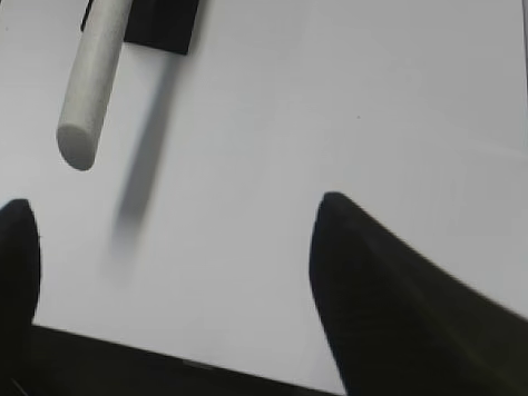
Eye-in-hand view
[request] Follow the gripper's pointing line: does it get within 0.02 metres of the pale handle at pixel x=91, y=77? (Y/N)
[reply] N
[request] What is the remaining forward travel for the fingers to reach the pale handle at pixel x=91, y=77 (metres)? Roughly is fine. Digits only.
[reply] 0.14
